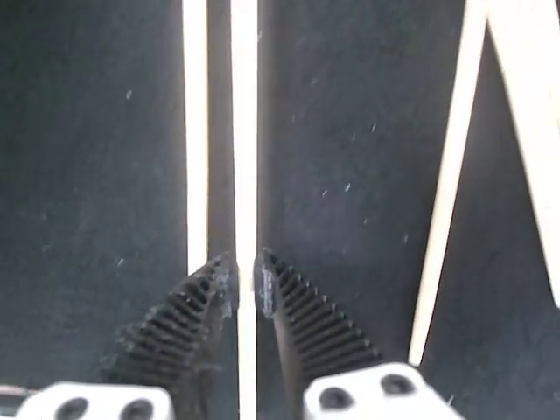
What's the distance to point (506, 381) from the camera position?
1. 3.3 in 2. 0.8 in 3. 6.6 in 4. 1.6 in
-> 3. 6.6 in
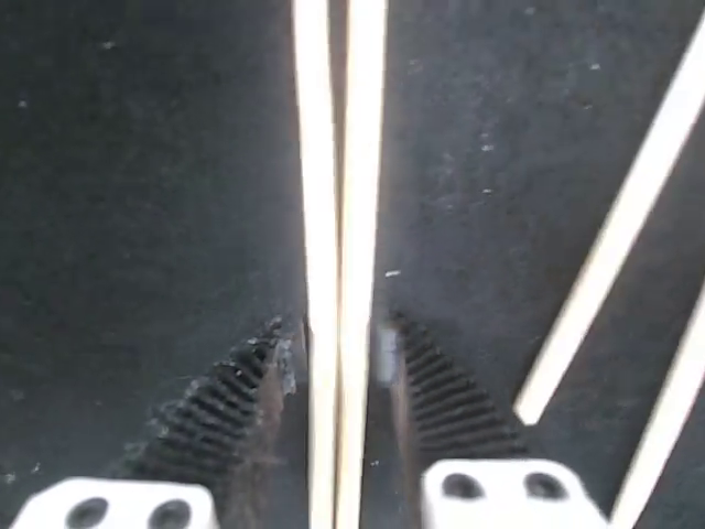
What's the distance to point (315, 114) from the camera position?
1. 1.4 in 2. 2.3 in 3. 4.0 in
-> 3. 4.0 in
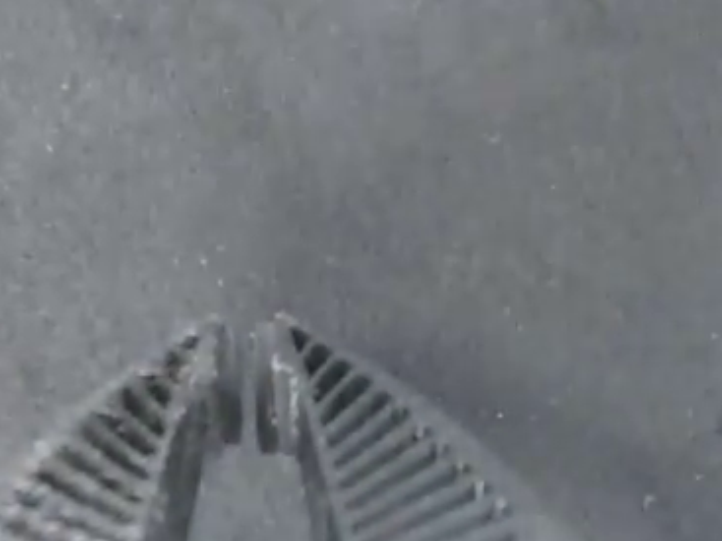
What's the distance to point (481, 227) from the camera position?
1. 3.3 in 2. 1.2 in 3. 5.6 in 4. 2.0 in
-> 3. 5.6 in
